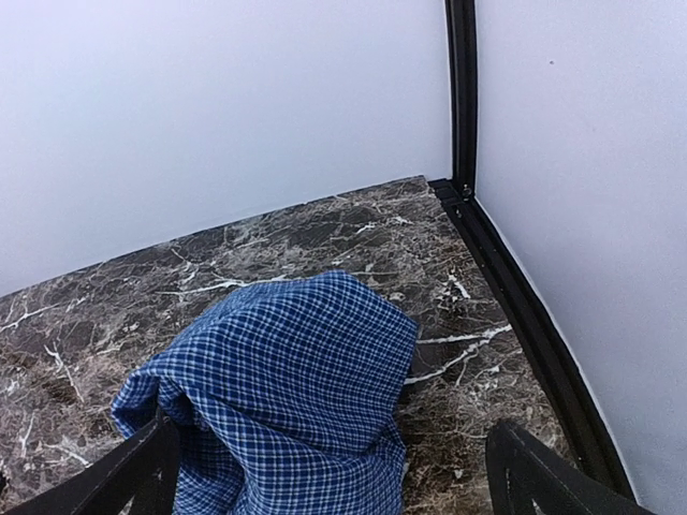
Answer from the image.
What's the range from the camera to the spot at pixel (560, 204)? Somewhere near 31.1 centimetres.
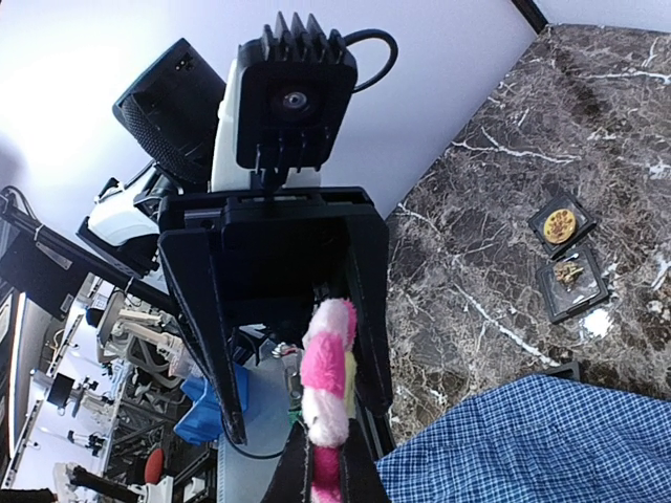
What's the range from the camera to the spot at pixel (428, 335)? Somewhere near 46.7 centimetres.
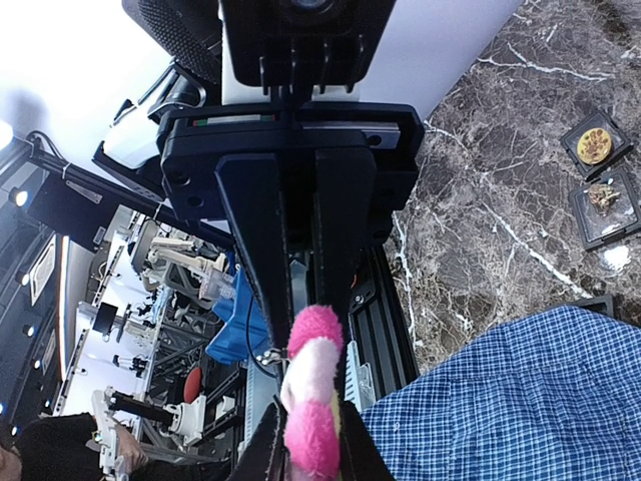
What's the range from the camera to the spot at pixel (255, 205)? Somewhere near 10.3 centimetres.
